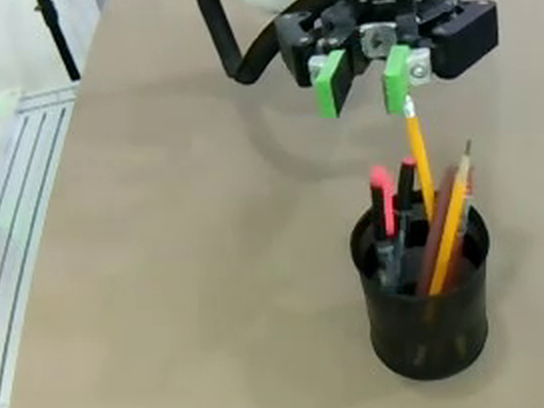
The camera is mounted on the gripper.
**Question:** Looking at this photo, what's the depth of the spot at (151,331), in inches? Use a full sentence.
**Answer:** In camera coordinates, the spot at (151,331) has a depth of 21.5 inches.

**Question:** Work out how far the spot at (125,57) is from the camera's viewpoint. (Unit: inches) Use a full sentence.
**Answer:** Looking through the camera, the spot at (125,57) is about 32.0 inches away.

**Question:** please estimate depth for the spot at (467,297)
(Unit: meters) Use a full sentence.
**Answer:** The estimated depth of the spot at (467,297) from the camera is 0.408 meters.

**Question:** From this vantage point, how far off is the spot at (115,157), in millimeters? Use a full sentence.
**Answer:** In camera coordinates, the spot at (115,157) has a depth of 696 millimeters.

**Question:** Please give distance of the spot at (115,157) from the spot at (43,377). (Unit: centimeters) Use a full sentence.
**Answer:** The actual distance between the spot at (115,157) and the spot at (43,377) is close to 23.8 centimeters.

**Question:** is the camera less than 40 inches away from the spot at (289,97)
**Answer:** Yes

